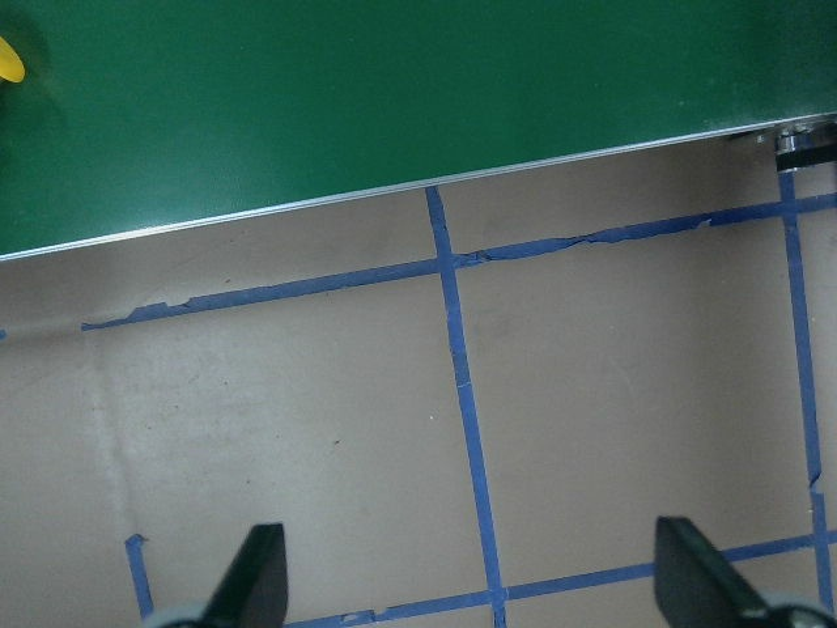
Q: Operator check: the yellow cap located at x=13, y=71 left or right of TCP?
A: left
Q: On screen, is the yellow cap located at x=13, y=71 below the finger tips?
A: no
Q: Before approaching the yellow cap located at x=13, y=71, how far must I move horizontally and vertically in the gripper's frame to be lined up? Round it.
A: left by 23 centimetres; up by 17 centimetres
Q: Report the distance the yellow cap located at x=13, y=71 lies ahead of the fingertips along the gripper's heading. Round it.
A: 18 centimetres
